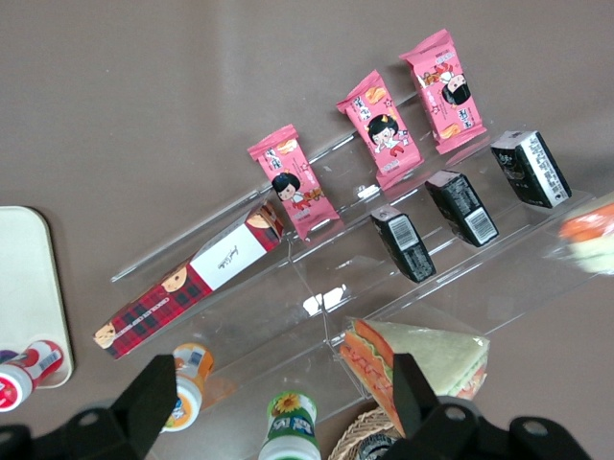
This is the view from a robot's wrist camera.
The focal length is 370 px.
Q1. to reach the black box @ <523, 155> the gripper should move how much each direction in its frame
[centimeters]
A1. It needs 20.5 centimetres right, 9.8 centimetres up and 20.0 centimetres forward.

